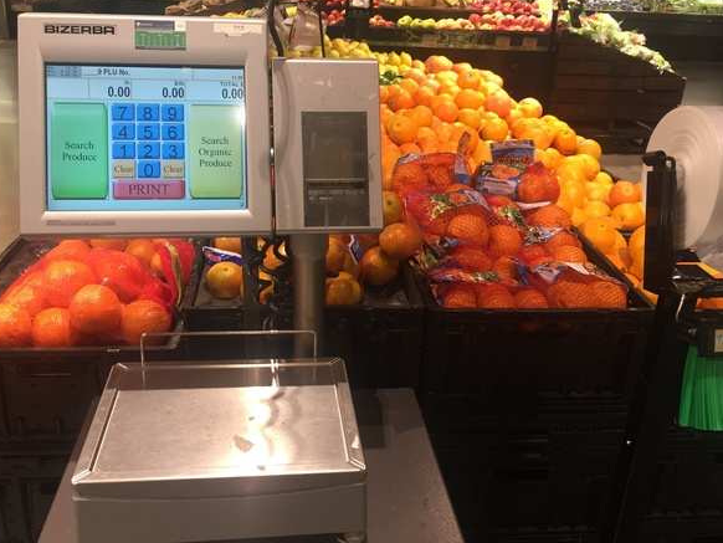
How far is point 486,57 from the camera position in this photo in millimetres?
6327

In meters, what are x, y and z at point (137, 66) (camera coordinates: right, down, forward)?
(-0.35, -0.32, 1.15)

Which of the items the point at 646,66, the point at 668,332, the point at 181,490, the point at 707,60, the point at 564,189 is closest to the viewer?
the point at 181,490

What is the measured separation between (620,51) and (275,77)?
5.84m

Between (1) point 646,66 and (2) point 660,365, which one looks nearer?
(2) point 660,365

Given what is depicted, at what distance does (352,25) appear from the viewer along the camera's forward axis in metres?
6.11

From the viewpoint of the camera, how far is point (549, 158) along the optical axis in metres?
2.78

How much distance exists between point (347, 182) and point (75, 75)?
45 cm

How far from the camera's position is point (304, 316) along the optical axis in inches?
53.9

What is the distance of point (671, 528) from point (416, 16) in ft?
17.8

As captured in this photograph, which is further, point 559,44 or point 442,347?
point 559,44

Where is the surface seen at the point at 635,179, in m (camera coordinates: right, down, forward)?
(2.11, -0.71, 5.73)

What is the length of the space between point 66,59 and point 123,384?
1.72ft

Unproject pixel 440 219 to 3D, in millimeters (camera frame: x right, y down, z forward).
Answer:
(206, -136, 1938)

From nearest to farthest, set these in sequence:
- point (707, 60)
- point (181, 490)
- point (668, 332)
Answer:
point (181, 490) < point (668, 332) < point (707, 60)

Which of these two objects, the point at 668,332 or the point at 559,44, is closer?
the point at 668,332

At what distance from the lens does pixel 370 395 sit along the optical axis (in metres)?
1.54

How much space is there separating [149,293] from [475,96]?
2069 mm

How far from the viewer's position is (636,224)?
2379 millimetres

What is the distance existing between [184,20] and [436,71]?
3093mm

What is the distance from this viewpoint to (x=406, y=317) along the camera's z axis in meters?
1.66

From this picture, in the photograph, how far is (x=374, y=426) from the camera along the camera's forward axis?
56.4 inches

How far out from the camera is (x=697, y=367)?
160 centimetres
